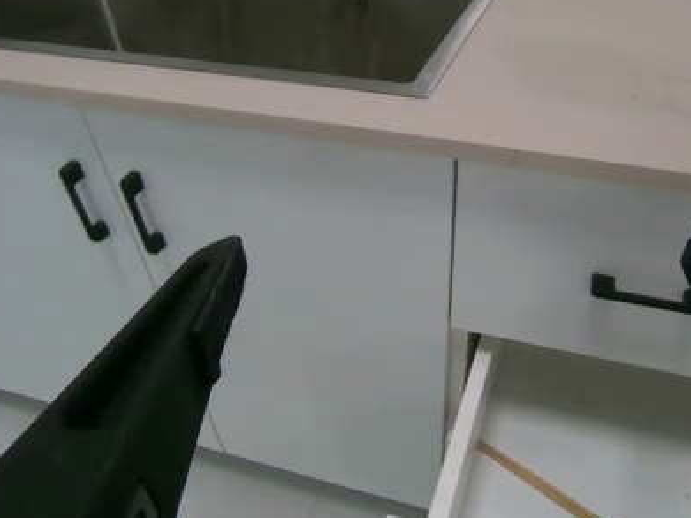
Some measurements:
In this photo, does point (x=334, y=327) lie less than 40 cm from the point the shot was taken from?
A. Yes B. No

B

Please compute the straight-line distance between point (x=455, y=504) and point (x=384, y=335).
A. 12.7 cm B. 20.6 cm C. 7.9 cm D. 33.3 cm

B

What's the depth of point (x=327, y=117) in this frame?
A. 33.1 cm B. 80.2 cm C. 51.5 cm D. 21.3 cm

C

Point (x=76, y=140) is how far from the camera?
A. 65.5 cm B. 40.6 cm

A

Depth estimate for point (x=59, y=446), please.
A. 12.4 cm B. 5.2 cm C. 8.0 cm D. 3.4 cm

C

Assess if point (x=317, y=170) is at a larger distance from the camera than point (x=384, y=335).
A. No B. Yes

A

Measure point (x=327, y=117) to point (x=59, y=446), straight line.
A. 29.4 cm B. 46.0 cm C. 71.8 cm

B

